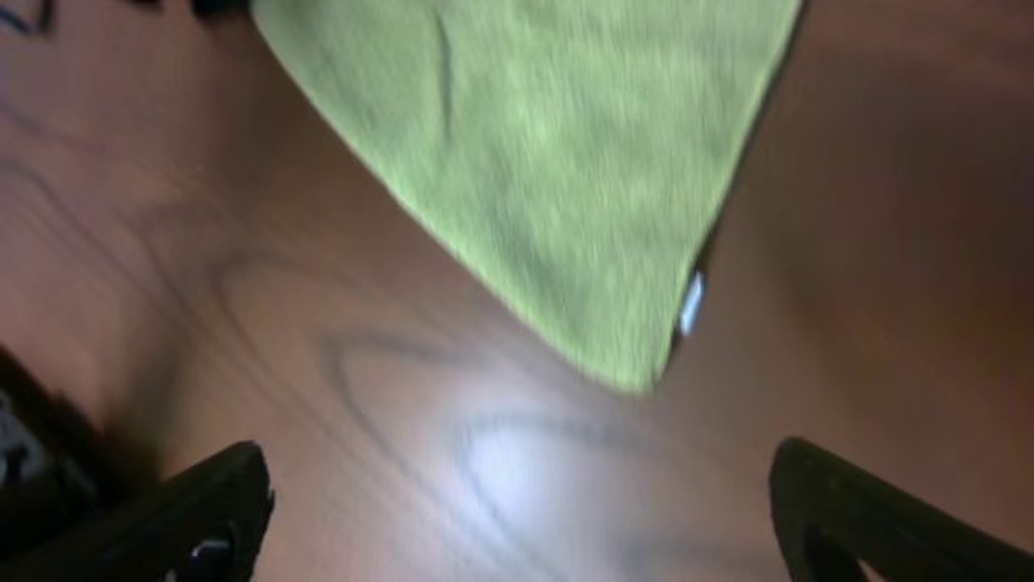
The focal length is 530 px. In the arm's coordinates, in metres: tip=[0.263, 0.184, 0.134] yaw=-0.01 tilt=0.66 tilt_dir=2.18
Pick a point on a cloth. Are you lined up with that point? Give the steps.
Cloth: at (543, 118)
Spot straight below the gripper: (650, 400)
Gap right in the picture ≈ -0.045 m
Gap up in the picture ≈ 0.131 m
Picture right, in the arm's axes = (cos(yaw), sin(yaw)) = (cos(-0.01), sin(-0.01)) = (1.000, -0.010)
Picture up, in the arm's axes = (-sin(yaw), cos(yaw)) = (0.010, 1.000)
Move = gap right × picture right + gap up × picture up = -0.045 × (1.000, -0.010) + 0.131 × (0.010, 1.000) = (-0.044, 0.131) m
Goal = tip + move = (0.263, 0.184) + (-0.044, 0.131) = (0.219, 0.315) m
Length of the move = √((-0.044)² + 0.131²) = 0.138 m
Lined up (within 0.02 m)? 0.138 ≥ 0.02, so no
